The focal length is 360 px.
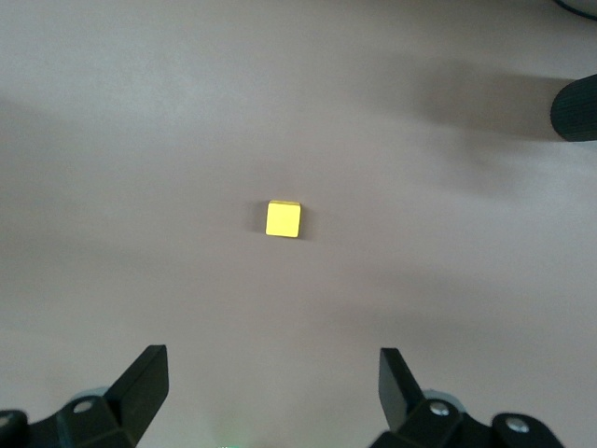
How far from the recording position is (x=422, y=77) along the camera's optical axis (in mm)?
565

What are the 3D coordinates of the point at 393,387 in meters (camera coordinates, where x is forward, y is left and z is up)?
(0.127, -0.033, -0.057)

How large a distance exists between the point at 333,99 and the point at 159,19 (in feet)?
0.969

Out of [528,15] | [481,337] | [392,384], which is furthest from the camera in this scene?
[481,337]

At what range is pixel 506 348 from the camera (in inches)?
25.27

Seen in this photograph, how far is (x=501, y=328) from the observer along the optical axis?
0.636 m

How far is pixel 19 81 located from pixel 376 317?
705 millimetres

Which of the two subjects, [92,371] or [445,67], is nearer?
[445,67]

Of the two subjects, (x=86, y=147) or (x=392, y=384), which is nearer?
(x=392, y=384)

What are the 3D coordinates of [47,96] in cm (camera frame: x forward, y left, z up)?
(57.4, 40.8, 20.7)

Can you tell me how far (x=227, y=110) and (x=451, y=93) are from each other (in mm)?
357

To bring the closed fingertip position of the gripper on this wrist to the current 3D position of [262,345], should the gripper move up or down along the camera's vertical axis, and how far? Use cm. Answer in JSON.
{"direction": "down", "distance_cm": 15.6}

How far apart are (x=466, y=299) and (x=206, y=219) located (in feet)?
1.540

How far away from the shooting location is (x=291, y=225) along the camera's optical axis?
556 millimetres

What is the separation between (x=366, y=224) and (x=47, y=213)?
541mm

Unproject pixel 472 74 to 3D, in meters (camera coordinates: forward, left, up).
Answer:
(0.563, -0.270, 0.238)

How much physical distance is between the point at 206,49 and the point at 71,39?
21.2 centimetres

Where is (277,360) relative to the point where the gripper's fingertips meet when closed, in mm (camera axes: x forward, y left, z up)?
(487, 31, -185)

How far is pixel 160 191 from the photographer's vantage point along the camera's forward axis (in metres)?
0.600

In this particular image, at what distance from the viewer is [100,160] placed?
0.592 m

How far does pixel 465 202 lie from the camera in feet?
1.962

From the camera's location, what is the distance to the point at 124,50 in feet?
1.843

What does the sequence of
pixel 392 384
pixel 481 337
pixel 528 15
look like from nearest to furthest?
pixel 392 384
pixel 528 15
pixel 481 337

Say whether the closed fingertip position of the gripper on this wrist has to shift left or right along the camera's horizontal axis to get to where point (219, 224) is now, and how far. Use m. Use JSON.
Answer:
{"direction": "left", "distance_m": 0.126}

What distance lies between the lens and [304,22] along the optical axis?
0.552m

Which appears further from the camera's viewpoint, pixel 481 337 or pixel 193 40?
pixel 481 337

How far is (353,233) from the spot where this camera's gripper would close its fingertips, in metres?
0.459
